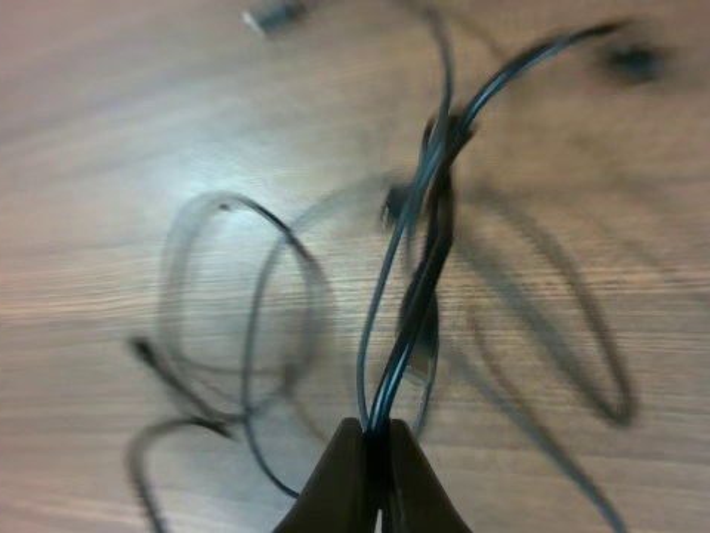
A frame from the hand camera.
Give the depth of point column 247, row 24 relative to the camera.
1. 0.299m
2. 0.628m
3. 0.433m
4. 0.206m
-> 1.
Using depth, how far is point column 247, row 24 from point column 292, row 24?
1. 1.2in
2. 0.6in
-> 1.
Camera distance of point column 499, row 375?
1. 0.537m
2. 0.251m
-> 2.
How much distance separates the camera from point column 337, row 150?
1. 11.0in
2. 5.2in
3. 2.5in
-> 1.
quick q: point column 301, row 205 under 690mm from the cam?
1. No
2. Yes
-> 2.
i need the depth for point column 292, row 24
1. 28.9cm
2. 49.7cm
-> 1.
